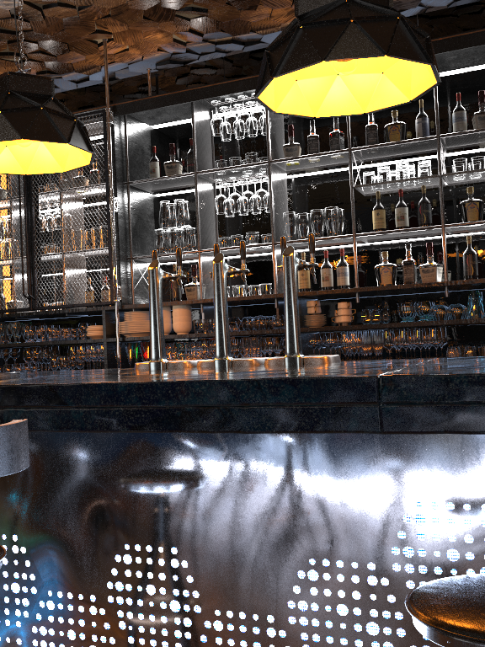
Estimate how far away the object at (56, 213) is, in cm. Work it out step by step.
Endpoints: (58, 197), (58, 229)
True span ≈ 26.4 cm
Span in the image = 229 - 197 = 32 px
Focal length ≈ 750 px
Depth = focal length * true span / span in the image = 750 * 26.4 / 32 = 618.8 cm
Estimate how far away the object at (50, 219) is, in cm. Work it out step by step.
Endpoints: (49, 204), (49, 231)
True span ≈ 22.9 cm
Span in the image = 231 - 204 = 27 px
Depth = focal length * true span / span in the image = 750 * 22.9 / 27 = 636.1 cm
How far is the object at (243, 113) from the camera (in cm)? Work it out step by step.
Endpoints: (241, 99), (245, 132)
True span ≈ 23.8 cm
Span in the image = sqrt((245 - 241)^2 + (132 - 99)^2) = 33 px
Depth = focal length * true span / span in the image = 750 * 23.8 / 33 = 540.9 cm
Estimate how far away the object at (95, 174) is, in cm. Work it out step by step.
Endpoints: (92, 158), (95, 186)
True span ≈ 22.9 cm
Span in the image = sqrt((95 - 92)^2 + (186 - 158)^2) = 28 px
Depth = focal length * true span / span in the image = 750 * 22.9 / 28 = 613.4 cm
